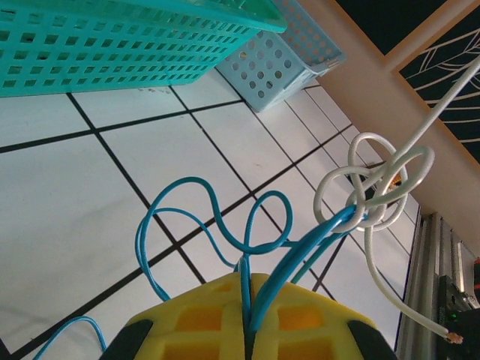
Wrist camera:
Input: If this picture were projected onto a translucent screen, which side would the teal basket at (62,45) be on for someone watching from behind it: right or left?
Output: Right
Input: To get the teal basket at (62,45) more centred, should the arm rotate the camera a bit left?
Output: Yes
